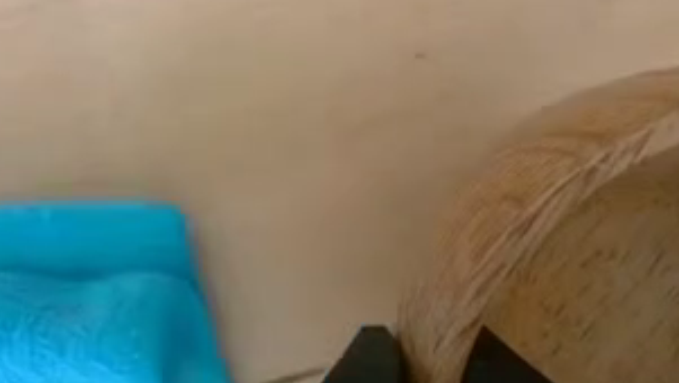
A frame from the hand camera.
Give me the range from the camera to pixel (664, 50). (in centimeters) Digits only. 17.7
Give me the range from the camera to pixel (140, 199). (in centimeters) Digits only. 15.9
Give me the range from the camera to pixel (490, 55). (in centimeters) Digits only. 16.9
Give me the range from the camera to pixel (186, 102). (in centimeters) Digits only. 15.8
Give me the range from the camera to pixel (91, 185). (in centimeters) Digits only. 15.7
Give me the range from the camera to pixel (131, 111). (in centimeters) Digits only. 15.6
